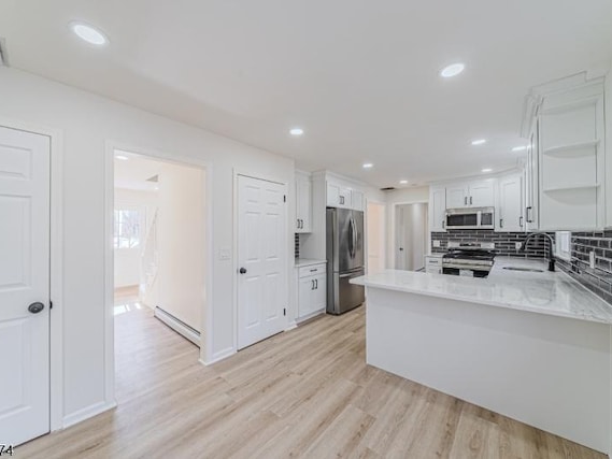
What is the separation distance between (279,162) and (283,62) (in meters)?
1.98

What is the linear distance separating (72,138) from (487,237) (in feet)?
20.6

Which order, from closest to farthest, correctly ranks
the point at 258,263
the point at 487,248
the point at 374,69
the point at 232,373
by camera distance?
the point at 374,69 < the point at 232,373 < the point at 258,263 < the point at 487,248

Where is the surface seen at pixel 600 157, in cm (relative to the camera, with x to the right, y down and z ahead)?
(191, -47, 177)

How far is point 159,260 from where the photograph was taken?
4336 millimetres

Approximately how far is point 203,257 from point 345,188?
2.91m

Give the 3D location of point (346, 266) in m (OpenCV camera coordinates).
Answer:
(0.70, 0.63, 4.61)

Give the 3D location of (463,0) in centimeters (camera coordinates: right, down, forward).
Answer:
(70, -103, 121)

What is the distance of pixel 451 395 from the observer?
2.30 meters

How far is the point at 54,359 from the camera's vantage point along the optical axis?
181cm

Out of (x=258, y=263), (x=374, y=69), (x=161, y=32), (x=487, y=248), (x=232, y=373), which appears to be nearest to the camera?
(x=161, y=32)

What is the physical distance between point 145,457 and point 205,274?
4.88 feet

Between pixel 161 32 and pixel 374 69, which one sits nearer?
pixel 161 32

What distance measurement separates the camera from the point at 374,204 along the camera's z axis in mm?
6449

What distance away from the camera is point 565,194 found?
1927 millimetres

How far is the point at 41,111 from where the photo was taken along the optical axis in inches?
70.2

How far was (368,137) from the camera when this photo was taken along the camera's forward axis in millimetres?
2981

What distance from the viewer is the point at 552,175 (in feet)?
6.42

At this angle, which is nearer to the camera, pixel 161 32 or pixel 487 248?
pixel 161 32

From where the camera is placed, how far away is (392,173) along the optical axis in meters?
4.82

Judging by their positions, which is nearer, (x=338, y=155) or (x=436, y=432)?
(x=436, y=432)

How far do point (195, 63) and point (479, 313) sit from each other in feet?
9.11

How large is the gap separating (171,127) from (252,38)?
4.66ft
